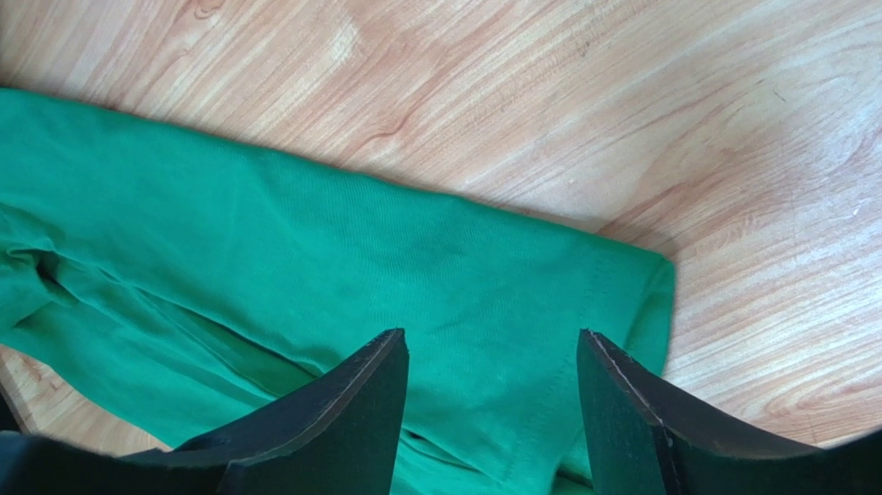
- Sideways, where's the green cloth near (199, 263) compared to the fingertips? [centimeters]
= left: 17.2
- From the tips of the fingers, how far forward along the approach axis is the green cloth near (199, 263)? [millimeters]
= 122
